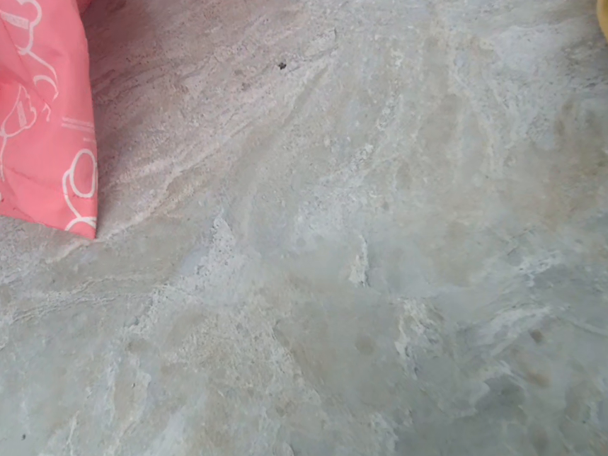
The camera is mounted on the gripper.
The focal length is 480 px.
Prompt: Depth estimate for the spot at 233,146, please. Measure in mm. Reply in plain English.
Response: The spot at 233,146 has a depth from the camera of 284 millimetres.

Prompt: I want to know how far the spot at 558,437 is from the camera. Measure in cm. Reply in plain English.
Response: The estimated depth of the spot at 558,437 from the camera is 19.2 centimetres.

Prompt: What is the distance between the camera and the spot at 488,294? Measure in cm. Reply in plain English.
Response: From where the picture was taken, the spot at 488,294 is about 22.2 centimetres away.

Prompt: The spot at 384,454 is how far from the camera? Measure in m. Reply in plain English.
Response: In this image, the depth of the spot at 384,454 is roughly 0.196 metres.

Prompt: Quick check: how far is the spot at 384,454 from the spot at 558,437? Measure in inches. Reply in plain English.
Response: The spot at 384,454 and the spot at 558,437 are 2.6 inches apart.

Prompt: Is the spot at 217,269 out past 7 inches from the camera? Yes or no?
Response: yes

